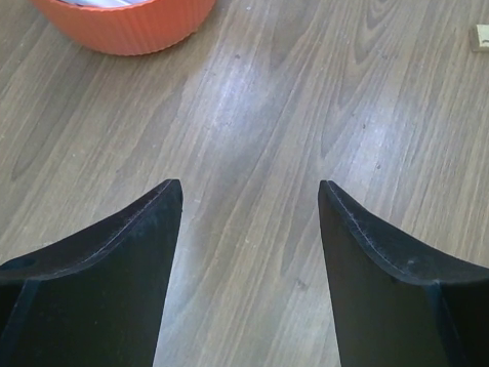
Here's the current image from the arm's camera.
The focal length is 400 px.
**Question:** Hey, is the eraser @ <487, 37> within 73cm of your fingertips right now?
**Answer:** yes

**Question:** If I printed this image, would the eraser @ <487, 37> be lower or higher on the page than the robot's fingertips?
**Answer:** higher

